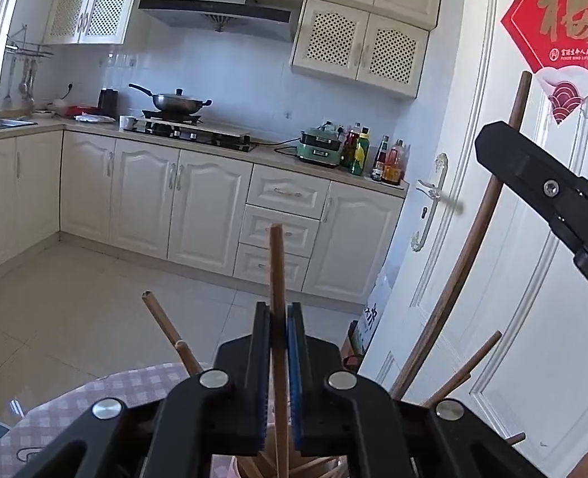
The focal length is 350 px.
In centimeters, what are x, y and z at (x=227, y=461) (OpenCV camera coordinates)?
(-6.5, 22.5, 29.2)

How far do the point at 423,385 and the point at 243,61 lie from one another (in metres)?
2.08

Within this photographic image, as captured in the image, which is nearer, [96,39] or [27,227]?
[27,227]

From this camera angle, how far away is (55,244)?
1.84 metres

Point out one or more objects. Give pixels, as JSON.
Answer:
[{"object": "pink checked tablecloth", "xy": [63, 418]}]

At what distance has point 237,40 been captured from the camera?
196.5cm

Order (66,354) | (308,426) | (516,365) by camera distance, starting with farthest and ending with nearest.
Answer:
(66,354), (516,365), (308,426)

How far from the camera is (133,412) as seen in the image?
0.07m

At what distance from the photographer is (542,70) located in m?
0.44

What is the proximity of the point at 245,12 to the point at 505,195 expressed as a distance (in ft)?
5.32

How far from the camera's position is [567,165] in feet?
1.29

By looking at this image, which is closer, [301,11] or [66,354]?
[66,354]

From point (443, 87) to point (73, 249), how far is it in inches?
90.71

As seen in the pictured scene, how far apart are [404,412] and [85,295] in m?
1.80

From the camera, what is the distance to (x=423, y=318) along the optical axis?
749mm

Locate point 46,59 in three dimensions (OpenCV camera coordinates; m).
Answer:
(-1.790, -1.289, 1.775)

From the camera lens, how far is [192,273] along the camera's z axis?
6.388 ft

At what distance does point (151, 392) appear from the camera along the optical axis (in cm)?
34.9
